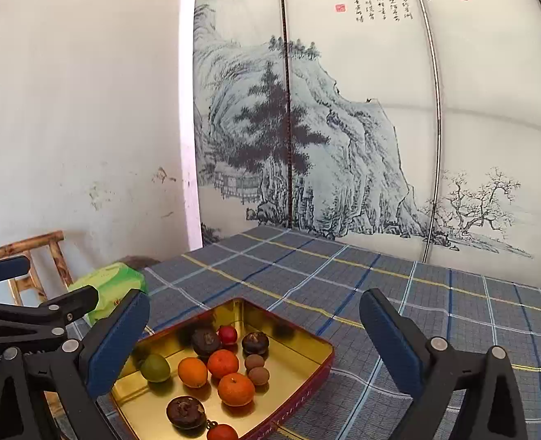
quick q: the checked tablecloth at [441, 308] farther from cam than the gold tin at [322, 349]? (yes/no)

Yes

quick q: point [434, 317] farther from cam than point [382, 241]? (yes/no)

No

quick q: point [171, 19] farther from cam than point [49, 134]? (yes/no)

Yes

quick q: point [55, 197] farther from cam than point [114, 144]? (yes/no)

No

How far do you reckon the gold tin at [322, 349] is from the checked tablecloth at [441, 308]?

About 0.283 m

